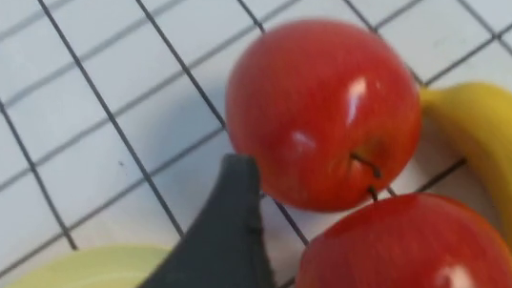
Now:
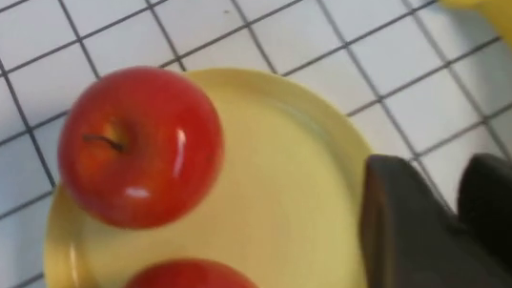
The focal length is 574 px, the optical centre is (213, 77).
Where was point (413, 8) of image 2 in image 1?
hidden
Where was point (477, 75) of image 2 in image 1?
hidden
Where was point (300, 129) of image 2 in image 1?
out of view
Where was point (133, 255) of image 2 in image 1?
out of view
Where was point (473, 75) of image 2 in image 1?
hidden
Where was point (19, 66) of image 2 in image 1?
out of view
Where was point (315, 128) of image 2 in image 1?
out of view
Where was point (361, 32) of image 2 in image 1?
hidden
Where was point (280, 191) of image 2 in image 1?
out of view
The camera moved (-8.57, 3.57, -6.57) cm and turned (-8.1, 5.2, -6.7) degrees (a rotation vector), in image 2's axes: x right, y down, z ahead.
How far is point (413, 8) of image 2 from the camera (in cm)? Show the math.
Match in image 1: hidden, so can't triangulate
Depth by eye ≈ 37.4 cm
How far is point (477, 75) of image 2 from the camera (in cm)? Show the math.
Match in image 1: hidden, so can't triangulate
Depth by eye ≈ 35.9 cm
